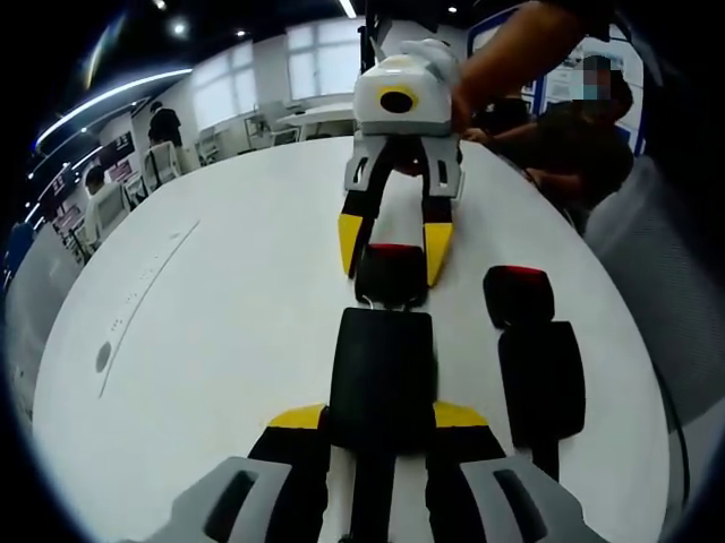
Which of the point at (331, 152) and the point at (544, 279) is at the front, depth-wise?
the point at (544, 279)
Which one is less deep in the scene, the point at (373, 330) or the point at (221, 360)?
the point at (373, 330)
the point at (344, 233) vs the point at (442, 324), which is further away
the point at (344, 233)
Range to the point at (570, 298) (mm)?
166 millimeters
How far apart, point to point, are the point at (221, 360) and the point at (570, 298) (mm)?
295 millimeters
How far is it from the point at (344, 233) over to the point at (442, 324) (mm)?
100 millimeters
